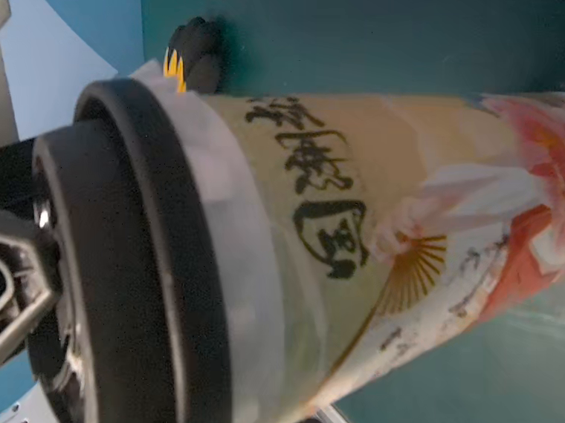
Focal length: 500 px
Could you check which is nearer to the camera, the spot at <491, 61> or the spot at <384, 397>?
It looks like the spot at <491, 61> is nearer.
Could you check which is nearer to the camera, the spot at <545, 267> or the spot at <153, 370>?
It looks like the spot at <153, 370> is nearer.
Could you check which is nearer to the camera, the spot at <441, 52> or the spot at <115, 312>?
It looks like the spot at <115, 312> is nearer.
